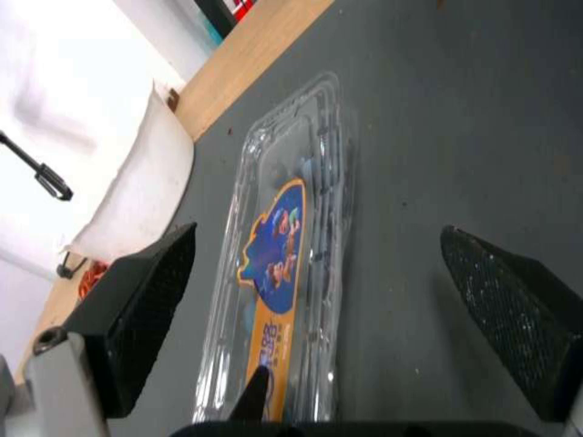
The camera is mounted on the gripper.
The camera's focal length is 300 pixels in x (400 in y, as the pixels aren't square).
lens-to-point at 546,34 distance	16.6 centimetres
the point at 427,28 depth value	23.2 centimetres
distance from camera to the point at 390,371	15.2 centimetres
the point at 147,237 depth from viewpoint	39.2 centimetres
camera range to the point at 117,182	34.4 centimetres
the point at 271,106 distance from lens	35.0 centimetres
the point at 72,325 distance from viewpoint	6.9 centimetres
the point at 390,371 distance from the point at 546,34	16.8 centimetres
